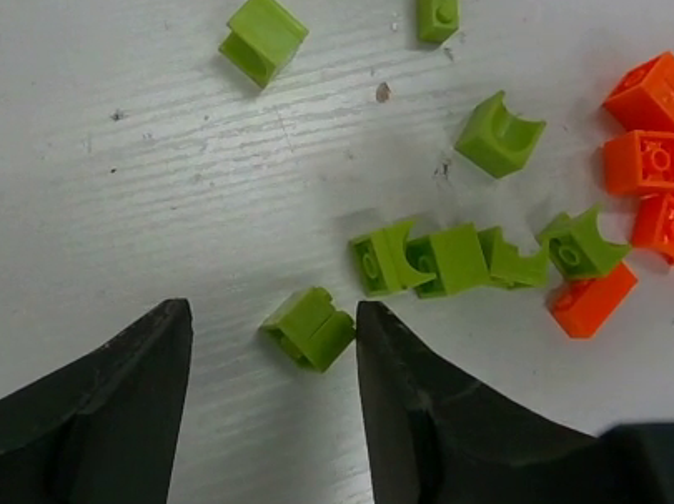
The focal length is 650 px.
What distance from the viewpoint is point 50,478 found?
64 mm

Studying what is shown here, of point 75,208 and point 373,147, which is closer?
point 75,208

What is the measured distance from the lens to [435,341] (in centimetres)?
17.3

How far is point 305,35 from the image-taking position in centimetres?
15.7

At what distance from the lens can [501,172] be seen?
0.586ft

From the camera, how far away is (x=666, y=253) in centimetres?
19.2

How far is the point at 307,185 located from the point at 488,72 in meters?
0.065

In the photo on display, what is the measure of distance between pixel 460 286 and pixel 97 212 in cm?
8.8

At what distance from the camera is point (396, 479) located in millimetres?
91

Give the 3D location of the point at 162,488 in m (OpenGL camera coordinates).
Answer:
(-0.031, -0.042, -0.114)

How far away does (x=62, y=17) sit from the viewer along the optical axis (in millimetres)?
153

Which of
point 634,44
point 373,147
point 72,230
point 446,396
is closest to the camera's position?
point 446,396

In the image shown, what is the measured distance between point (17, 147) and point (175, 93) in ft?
0.129

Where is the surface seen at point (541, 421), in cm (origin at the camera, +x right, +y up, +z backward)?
(2.5, -2.1, -8.1)

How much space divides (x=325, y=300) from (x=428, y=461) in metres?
0.085

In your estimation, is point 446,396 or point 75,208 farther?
point 75,208

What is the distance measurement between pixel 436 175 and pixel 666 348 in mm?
86

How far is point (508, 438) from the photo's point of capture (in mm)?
73

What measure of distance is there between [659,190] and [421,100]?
7.3cm

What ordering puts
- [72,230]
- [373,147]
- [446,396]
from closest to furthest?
[446,396]
[72,230]
[373,147]

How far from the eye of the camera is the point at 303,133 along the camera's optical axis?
6.63 inches

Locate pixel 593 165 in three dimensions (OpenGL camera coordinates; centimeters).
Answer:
(7.5, 2.6, -19.4)

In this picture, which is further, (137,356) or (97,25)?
(97,25)
